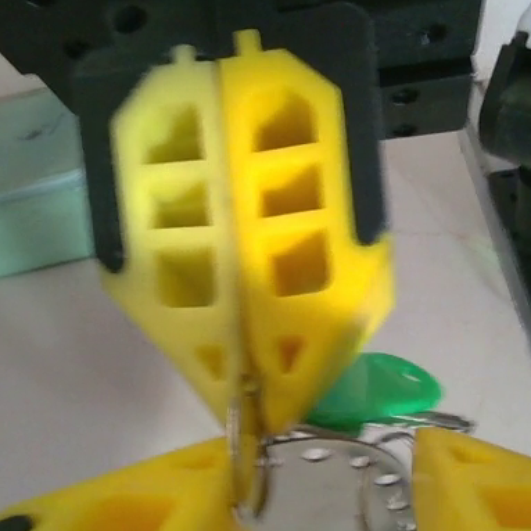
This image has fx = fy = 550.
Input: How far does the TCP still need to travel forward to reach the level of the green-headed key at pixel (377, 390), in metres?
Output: 0.018
